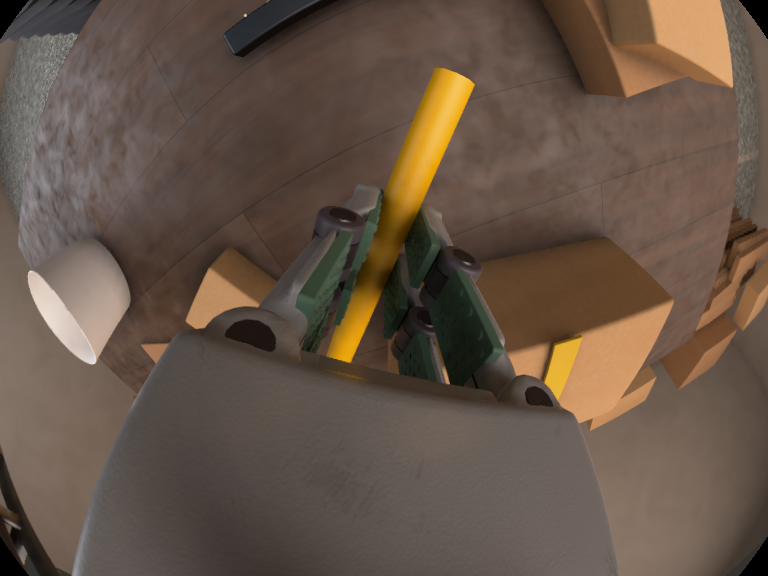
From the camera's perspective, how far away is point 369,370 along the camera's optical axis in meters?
0.046

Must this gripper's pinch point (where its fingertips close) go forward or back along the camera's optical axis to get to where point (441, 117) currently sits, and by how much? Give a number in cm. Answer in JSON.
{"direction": "back", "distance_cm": 3.7}

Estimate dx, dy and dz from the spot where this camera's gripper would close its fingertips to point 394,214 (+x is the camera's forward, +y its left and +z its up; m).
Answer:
(-0.011, -0.005, 0.016)

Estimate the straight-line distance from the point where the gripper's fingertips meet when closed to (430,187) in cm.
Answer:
14.4

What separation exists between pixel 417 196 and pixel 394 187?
11 millimetres

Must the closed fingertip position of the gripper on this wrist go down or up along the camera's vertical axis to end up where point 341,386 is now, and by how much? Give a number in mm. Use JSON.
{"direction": "down", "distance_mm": 29}

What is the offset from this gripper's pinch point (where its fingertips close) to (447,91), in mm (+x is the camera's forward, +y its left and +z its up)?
(-43, -25, 59)

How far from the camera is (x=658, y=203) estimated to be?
22.2cm

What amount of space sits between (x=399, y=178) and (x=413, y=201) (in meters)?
0.012

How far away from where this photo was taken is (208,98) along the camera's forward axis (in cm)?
18.1

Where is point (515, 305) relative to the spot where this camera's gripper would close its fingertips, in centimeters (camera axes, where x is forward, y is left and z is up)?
(9.2, -11.4, -3.1)

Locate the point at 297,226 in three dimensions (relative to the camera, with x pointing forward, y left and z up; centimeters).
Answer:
(26.6, 8.8, 6.2)

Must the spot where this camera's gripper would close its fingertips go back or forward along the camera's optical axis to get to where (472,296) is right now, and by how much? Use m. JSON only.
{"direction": "back", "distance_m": 0.054}

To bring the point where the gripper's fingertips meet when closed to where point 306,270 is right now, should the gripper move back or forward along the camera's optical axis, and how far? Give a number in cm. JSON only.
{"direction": "back", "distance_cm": 7.1}

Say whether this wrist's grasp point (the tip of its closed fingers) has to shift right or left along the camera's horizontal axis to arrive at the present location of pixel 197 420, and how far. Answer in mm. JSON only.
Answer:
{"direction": "left", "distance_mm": 21}

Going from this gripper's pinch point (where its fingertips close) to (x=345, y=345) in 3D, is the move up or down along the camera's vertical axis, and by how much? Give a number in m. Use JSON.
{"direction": "down", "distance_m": 0.051}

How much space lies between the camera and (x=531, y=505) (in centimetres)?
2.7

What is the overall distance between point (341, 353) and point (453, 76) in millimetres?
160

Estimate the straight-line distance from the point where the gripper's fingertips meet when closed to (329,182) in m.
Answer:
0.147

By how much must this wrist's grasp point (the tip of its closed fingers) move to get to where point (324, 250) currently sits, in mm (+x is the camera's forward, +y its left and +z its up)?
(-62, 14, -6)
